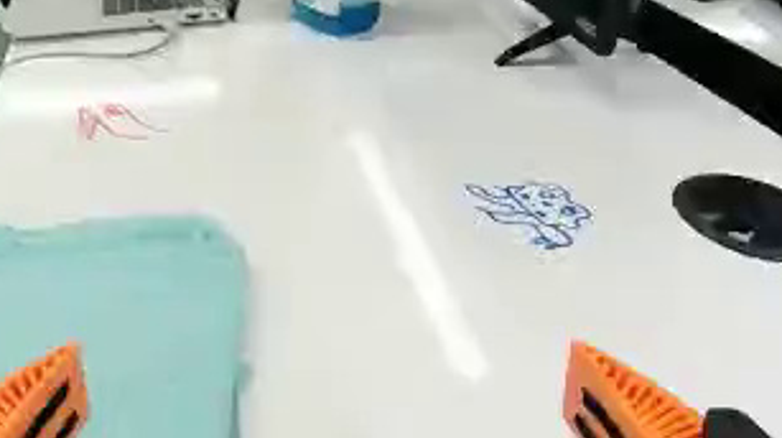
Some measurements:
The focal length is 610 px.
I want a half-size crop that includes the blue drawing. Which half do I discard, left or right? Answer: Left.
Between the blue drawing and the round black disc, which has the smaller pixel column number, counting from the image's left edge: the round black disc or the blue drawing? Answer: The blue drawing.
In a vertically flipped version of this photo, is the round black disc on the left or right? Answer: Right.
